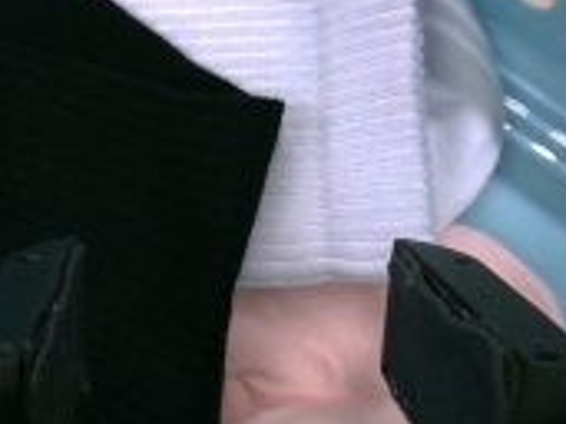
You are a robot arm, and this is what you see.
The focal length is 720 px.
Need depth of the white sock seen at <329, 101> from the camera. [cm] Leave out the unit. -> 14.5
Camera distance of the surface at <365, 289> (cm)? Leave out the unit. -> 15.3
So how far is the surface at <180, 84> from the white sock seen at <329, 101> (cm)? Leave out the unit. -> 2.9
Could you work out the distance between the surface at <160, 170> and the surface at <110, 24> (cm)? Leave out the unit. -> 3.3
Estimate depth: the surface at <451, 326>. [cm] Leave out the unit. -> 8.3
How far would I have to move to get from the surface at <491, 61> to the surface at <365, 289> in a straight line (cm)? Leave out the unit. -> 5.6
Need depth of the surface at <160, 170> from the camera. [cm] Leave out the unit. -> 13.6
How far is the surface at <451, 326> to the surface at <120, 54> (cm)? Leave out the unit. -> 8.9
